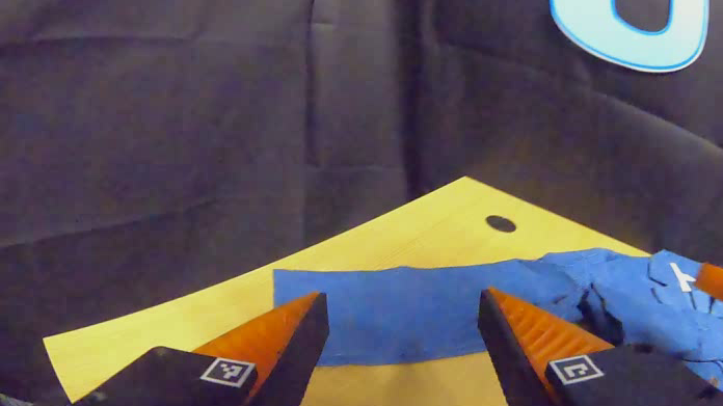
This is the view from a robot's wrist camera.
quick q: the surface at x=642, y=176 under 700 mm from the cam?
Yep
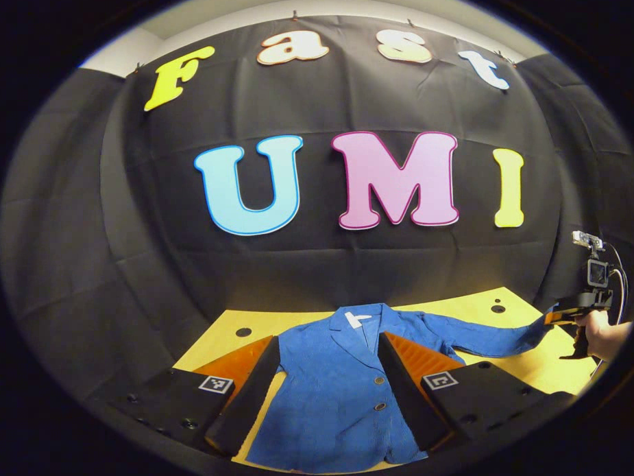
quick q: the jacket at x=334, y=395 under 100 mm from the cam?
Nope
